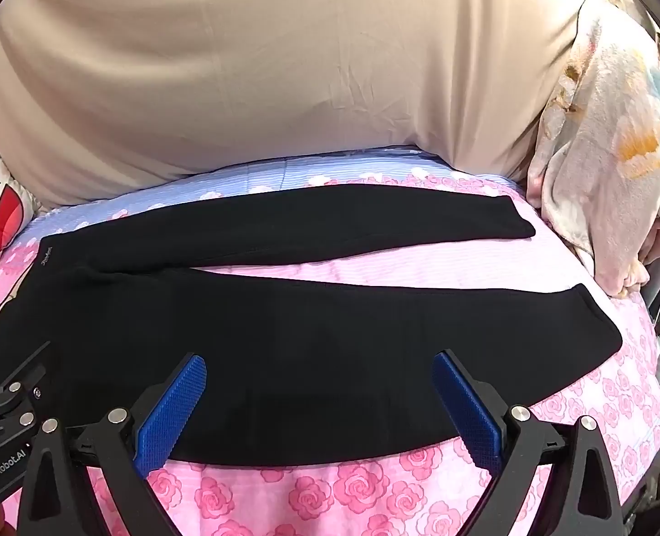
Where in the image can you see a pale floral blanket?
(600, 152)

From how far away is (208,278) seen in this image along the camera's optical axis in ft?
0.91

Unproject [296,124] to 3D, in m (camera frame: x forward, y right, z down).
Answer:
(0.410, -0.051, -0.232)

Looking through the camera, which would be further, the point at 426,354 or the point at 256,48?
the point at 256,48

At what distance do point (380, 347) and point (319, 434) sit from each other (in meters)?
0.09

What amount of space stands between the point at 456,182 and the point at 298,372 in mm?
462

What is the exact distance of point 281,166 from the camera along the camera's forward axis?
498 mm

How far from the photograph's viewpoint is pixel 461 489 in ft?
0.45

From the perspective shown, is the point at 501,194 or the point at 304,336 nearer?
the point at 304,336

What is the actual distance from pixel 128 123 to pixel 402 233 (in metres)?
0.46

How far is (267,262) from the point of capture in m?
0.31

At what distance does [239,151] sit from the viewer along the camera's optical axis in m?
0.45

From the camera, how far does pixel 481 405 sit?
7.2cm

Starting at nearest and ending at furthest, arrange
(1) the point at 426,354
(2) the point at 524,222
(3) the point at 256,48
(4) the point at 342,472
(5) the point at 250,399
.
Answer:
(4) the point at 342,472 → (5) the point at 250,399 → (1) the point at 426,354 → (3) the point at 256,48 → (2) the point at 524,222

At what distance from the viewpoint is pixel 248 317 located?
24.6 cm

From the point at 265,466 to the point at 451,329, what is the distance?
0.641 ft

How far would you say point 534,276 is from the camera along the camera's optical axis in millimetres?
308

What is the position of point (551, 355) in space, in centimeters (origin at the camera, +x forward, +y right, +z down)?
(21.3, 22.9, 8.6)
